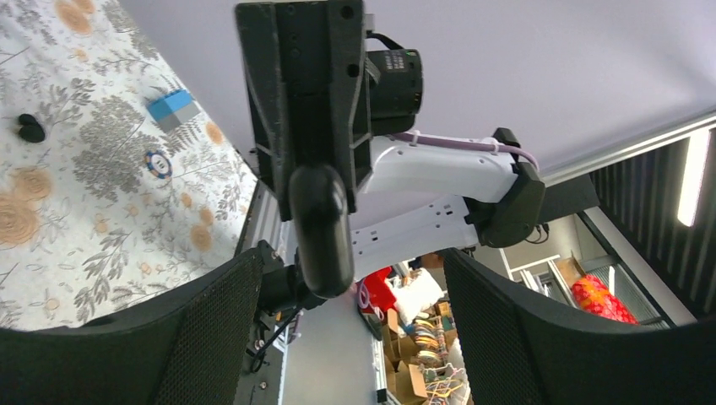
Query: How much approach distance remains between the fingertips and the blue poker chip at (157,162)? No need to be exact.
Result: 26 cm
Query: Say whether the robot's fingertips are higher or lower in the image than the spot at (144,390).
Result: higher
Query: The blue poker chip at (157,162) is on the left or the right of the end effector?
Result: left
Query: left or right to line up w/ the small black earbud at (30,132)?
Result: left
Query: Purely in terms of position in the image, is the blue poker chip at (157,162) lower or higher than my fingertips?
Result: higher
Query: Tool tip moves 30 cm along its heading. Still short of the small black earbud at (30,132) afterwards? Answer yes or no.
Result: no
